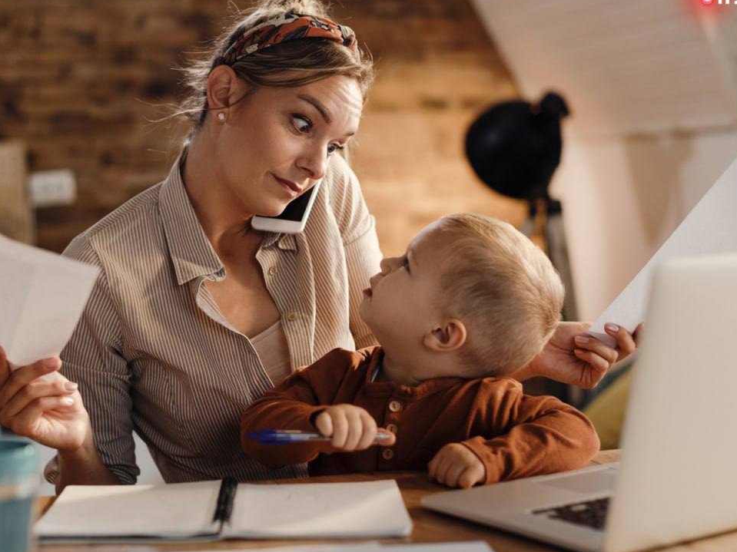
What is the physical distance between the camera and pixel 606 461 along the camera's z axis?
1260 millimetres

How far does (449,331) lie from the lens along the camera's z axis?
1.26 metres

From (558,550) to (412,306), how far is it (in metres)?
0.45

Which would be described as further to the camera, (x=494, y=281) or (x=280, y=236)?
(x=280, y=236)

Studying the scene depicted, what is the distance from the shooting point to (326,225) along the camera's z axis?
162 cm

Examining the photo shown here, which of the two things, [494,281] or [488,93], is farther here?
[488,93]

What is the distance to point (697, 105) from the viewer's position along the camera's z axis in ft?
10.9

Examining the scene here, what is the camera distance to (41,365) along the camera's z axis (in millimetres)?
1061

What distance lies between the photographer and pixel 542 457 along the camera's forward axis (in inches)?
45.4

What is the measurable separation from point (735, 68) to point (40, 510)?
2.68 meters

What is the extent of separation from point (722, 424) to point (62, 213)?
3.34 meters

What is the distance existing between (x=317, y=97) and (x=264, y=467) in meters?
0.53

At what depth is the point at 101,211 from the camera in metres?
3.90

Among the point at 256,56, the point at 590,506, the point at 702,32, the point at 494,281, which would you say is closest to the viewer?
the point at 590,506

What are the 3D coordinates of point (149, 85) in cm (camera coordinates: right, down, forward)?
(-84, -73, 392)

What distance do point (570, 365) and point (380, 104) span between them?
2825 millimetres

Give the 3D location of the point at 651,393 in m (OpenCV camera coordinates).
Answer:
(0.22, 0.09, 0.82)

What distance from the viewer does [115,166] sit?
390cm

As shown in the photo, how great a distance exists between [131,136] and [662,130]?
1945 millimetres

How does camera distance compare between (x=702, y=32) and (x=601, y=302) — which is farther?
(x=601, y=302)

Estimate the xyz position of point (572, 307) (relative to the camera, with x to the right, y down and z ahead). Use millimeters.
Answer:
(686, 106, 3493)

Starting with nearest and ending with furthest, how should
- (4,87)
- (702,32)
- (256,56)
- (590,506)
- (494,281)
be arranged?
(590,506), (494,281), (256,56), (702,32), (4,87)

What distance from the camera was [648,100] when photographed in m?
3.55
